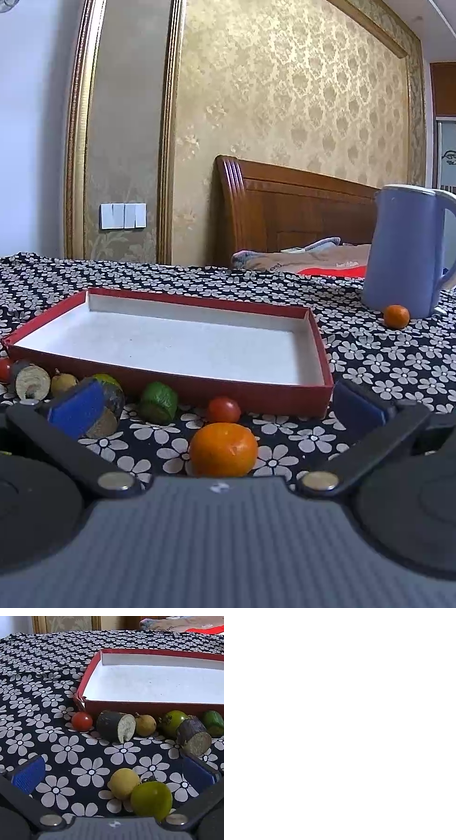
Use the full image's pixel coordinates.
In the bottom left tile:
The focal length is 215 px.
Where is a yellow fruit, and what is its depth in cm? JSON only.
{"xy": [124, 779], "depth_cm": 17.8}
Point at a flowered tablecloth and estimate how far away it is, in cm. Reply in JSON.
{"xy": [8, 701], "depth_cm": 33.8}
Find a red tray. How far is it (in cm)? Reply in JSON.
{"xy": [182, 708], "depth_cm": 26.1}
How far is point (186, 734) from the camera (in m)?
0.22
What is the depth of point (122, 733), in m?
0.24
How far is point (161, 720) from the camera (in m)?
0.26
